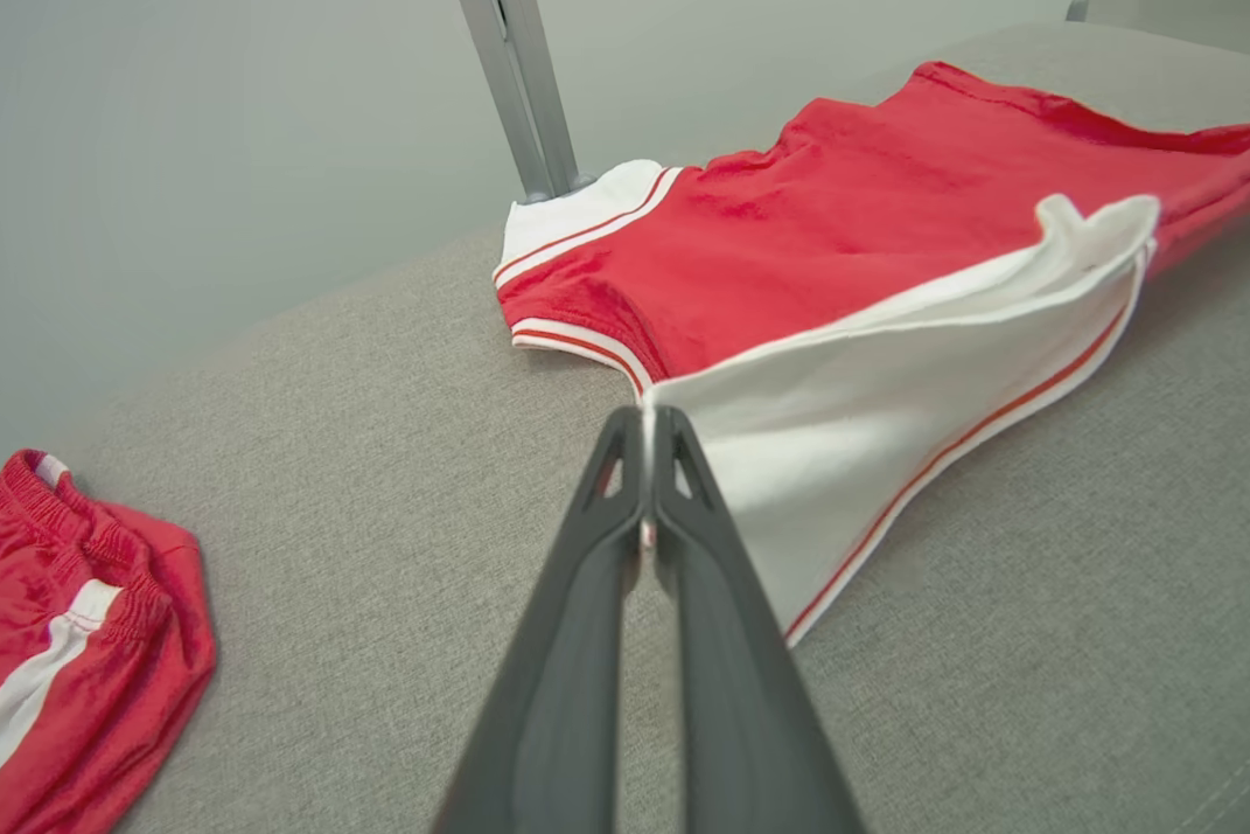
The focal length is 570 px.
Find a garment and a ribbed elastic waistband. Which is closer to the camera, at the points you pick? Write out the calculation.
Garment: pixel (46, 643), depth ≈ 21.3 cm
Ribbed elastic waistband: pixel (103, 551), depth ≈ 25.3 cm
Comparison: 21.3 < 25.3
Closer: garment
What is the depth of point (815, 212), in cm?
35.0
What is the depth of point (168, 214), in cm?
59.4
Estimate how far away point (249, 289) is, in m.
0.679
